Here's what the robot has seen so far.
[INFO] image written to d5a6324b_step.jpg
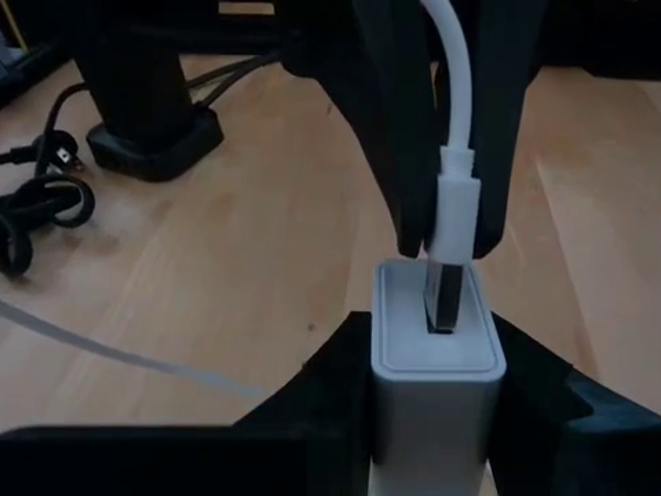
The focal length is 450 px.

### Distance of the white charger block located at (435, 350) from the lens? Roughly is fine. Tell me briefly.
About 8 centimeters.

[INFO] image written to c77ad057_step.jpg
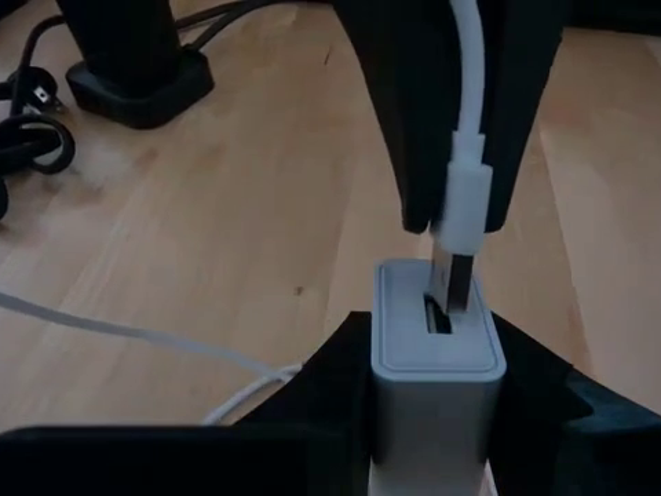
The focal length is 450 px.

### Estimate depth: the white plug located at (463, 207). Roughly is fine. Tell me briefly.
Depth: 8 centimeters.

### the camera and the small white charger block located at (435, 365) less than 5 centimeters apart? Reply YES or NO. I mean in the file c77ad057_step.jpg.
NO

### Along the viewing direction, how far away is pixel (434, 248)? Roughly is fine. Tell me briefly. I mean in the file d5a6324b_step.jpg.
It's about 9 centimeters away.

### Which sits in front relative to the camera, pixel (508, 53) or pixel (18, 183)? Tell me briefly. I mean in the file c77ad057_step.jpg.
Pixel (508, 53) is nearer the lens.

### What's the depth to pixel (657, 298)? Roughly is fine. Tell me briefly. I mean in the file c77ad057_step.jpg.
Around 22 centimeters.

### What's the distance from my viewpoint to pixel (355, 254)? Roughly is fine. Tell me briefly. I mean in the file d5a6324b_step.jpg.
Roughly 27 centimeters from the viewpoint.

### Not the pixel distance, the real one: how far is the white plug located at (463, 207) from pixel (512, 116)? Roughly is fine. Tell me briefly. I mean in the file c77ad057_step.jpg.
Close to 2 centimeters.

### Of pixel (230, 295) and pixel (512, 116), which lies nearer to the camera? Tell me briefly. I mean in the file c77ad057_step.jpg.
Pixel (512, 116) is nearer the lens.

